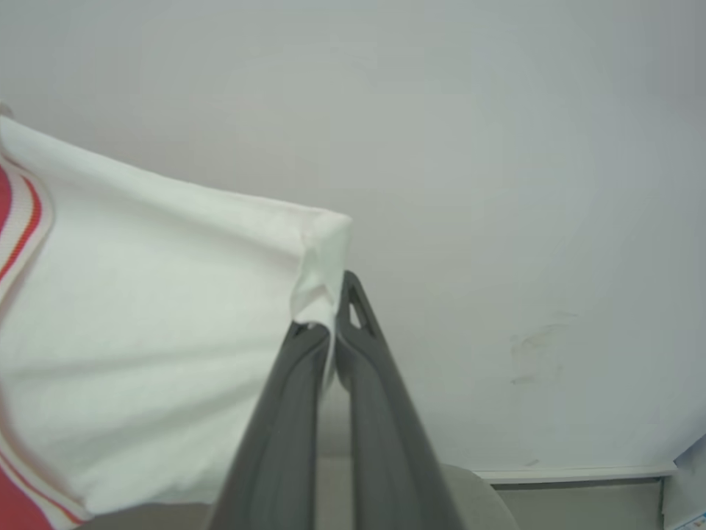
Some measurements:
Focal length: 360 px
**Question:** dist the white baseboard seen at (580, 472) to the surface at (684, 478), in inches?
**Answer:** 7.5 in

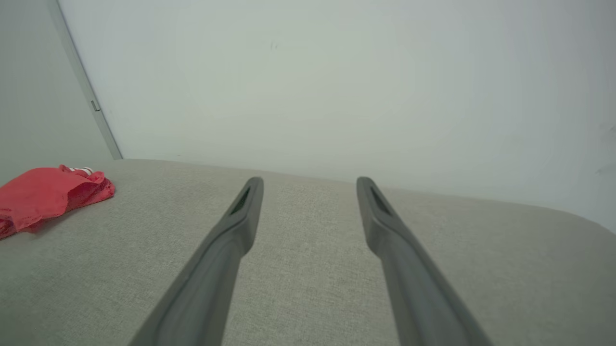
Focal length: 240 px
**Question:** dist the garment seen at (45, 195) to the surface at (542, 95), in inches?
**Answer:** 36.8 in

